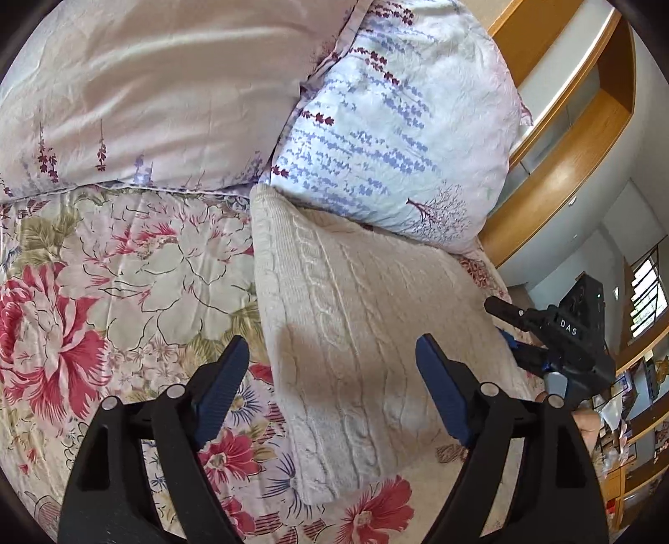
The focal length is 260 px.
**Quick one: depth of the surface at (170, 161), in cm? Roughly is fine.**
17 cm

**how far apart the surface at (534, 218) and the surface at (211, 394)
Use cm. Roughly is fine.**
175 cm

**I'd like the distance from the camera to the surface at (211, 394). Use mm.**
71 mm

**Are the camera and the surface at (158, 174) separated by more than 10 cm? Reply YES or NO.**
YES

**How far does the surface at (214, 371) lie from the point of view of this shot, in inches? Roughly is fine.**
3 in

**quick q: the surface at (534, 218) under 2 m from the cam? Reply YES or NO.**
YES

